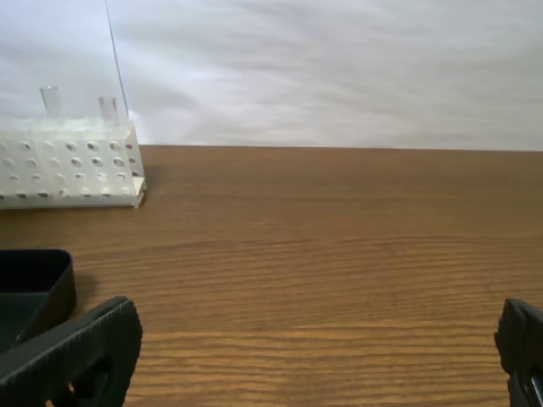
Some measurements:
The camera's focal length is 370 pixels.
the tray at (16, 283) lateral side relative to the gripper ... Left.
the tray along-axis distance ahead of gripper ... 13.8 centimetres.
